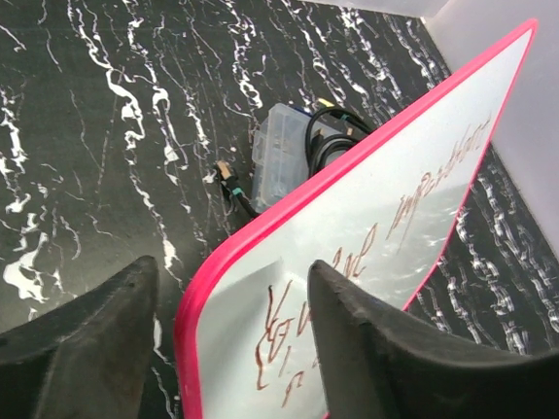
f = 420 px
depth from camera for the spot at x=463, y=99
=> 28.1 centimeters
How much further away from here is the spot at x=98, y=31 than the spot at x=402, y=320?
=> 35.7 centimeters
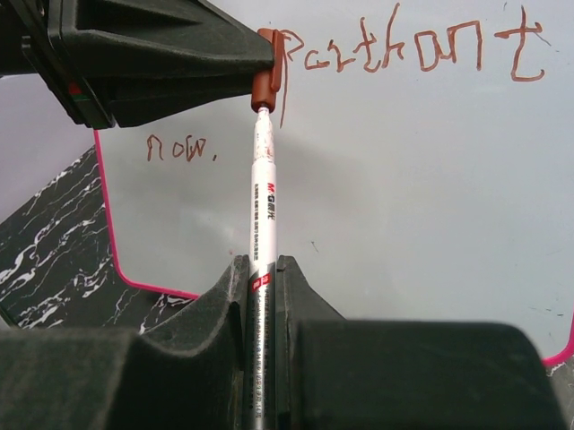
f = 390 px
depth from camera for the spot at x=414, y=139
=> 26.3 centimeters
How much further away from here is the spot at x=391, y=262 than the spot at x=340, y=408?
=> 26.0 centimeters
